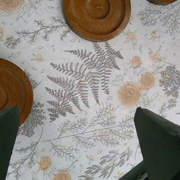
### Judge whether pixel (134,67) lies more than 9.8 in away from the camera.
yes

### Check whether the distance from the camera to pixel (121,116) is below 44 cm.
yes

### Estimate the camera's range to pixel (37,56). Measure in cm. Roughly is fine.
About 30 cm from the camera.

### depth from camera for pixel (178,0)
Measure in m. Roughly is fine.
That's 0.36 m.

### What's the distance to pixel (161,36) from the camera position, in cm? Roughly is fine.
About 36 cm from the camera.

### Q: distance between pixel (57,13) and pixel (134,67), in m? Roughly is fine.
Straight line: 0.15 m.

